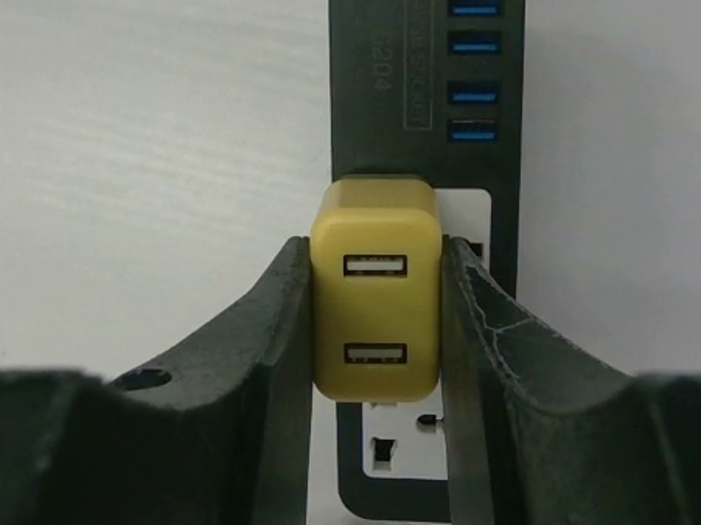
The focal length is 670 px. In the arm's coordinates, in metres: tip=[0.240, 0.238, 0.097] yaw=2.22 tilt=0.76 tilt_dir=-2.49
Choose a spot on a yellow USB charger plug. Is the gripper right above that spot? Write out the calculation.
Yellow USB charger plug: at (378, 312)
Going straight down, the gripper lands at: (378, 248)
Offset right in the image ~ 0.001 m
Offset up in the image ~ -0.007 m
Image right, in the arm's axes = (cos(yaw), sin(yaw)) = (cos(2.22), sin(2.22)) = (-0.605, 0.797)
Image up, in the arm's axes = (-sin(yaw), cos(yaw)) = (-0.797, -0.605)
Move = offset right * image right + offset up * image up = 0.001 * (-0.605, 0.797) + (-0.007) * (-0.797, -0.605) = (0.005, 0.005) m
New position = tip + move = (0.240, 0.238) + (0.005, 0.005) = (0.245, 0.243) m
Length of the move = sqrt(0.005**2 + 0.005**2) = 0.007 m
Lined up (within 0.02 m)? 0.007 < 0.02, so yes
